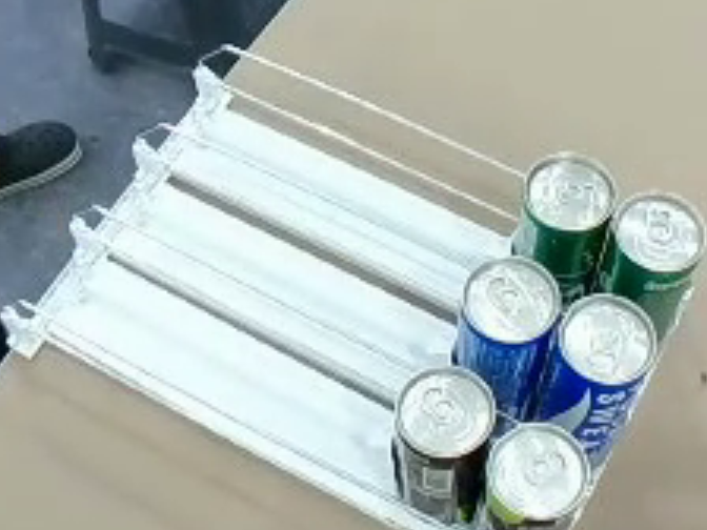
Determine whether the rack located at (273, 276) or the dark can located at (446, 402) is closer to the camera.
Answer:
The dark can.
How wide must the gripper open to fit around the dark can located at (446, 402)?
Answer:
4.6cm.
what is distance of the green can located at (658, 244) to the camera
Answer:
59.6cm.
